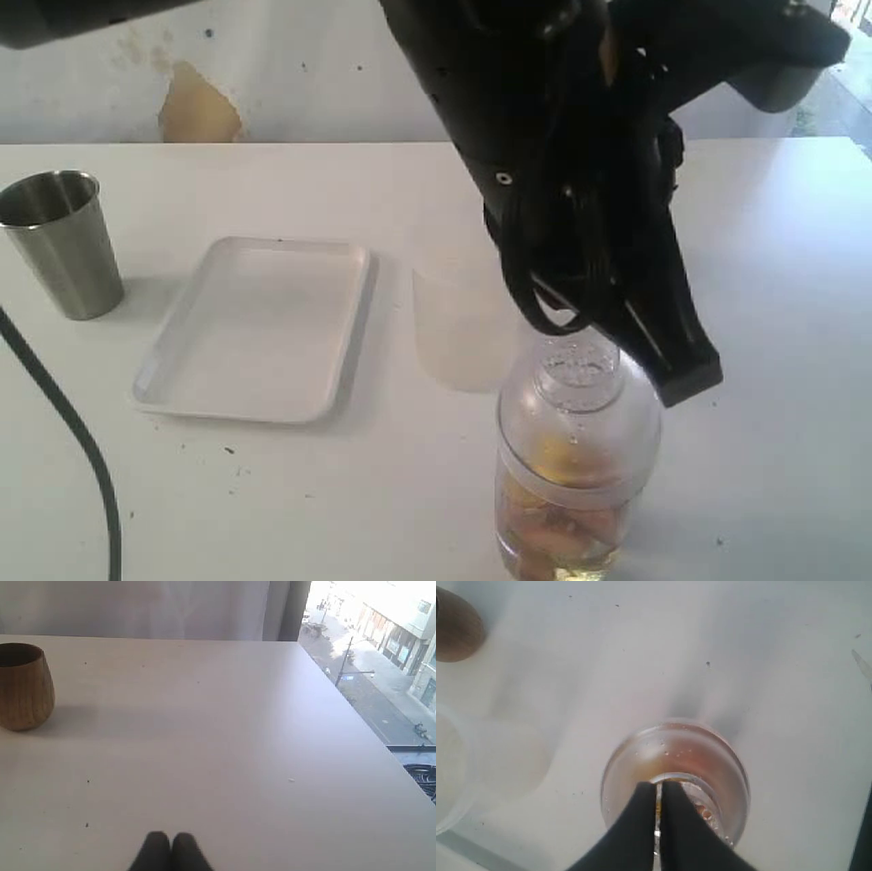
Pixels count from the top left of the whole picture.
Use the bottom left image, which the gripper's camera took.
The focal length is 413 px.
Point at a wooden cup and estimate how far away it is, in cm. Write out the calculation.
Pixel: (16, 687)
Opposite edges: (10, 643), (20, 731)
Size in pixels = √((20 − 10)² + (731 − 643)²) = 89 px
Actual size ≈ 9.8 cm
Depth = focal length × actual size ÷ size in pixels = 413 × 9.8 ÷ 89 = 45.5 cm
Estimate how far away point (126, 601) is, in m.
0.716
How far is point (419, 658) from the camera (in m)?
2.116
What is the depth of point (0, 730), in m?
0.462
